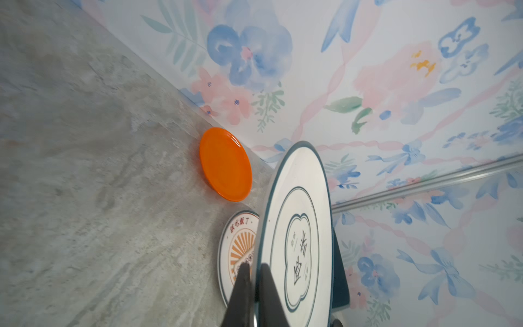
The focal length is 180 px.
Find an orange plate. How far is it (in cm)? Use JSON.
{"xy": [224, 158], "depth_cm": 39.1}
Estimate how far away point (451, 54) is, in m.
0.36
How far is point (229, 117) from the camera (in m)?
0.44
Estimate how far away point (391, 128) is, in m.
0.51
